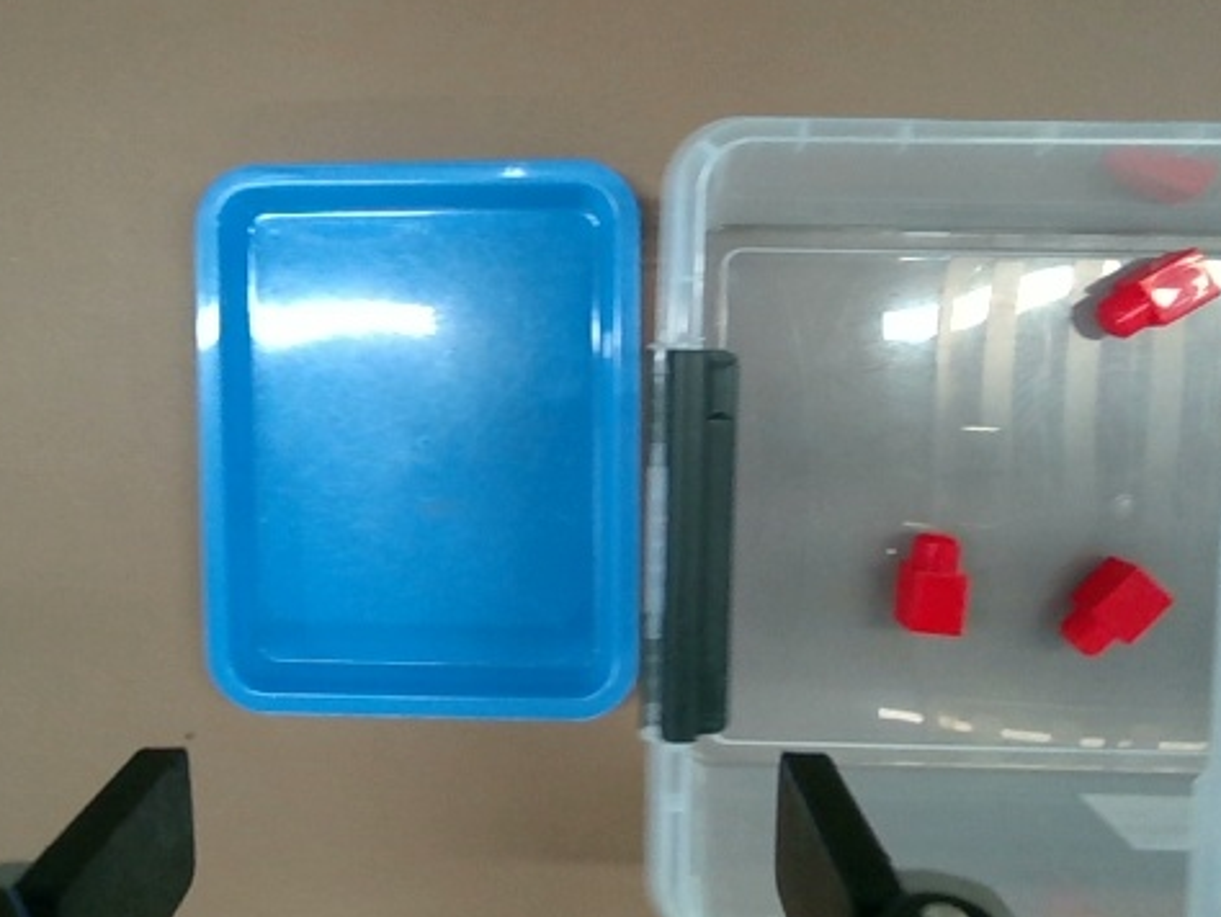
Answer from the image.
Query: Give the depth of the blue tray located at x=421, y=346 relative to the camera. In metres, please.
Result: 0.62 m.
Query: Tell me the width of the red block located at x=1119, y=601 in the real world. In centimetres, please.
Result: 6 cm.
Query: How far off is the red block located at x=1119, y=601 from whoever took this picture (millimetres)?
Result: 581 mm.
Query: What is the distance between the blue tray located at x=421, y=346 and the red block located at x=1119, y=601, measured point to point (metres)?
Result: 0.44 m.
